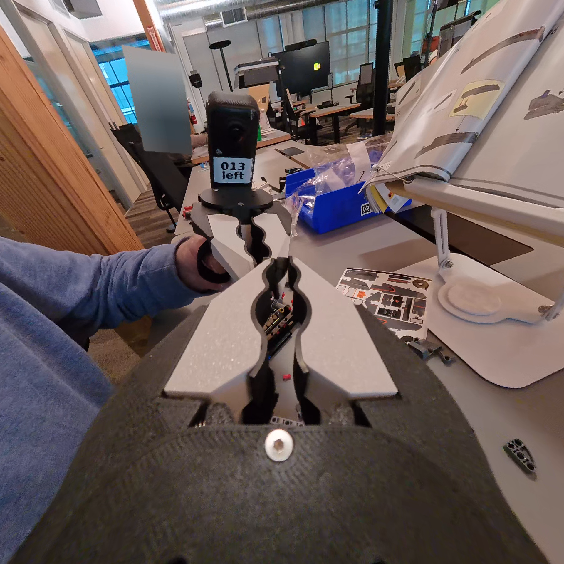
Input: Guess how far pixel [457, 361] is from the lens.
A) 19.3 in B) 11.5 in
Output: B) 11.5 in
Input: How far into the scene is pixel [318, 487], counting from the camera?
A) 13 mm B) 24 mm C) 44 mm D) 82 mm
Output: C) 44 mm
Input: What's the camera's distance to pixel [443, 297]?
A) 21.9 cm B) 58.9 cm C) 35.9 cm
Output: C) 35.9 cm
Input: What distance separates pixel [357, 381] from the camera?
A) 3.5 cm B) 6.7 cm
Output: B) 6.7 cm
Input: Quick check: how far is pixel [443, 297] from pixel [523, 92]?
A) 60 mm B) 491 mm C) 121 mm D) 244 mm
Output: D) 244 mm
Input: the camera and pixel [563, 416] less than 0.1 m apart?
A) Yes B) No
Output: B) No
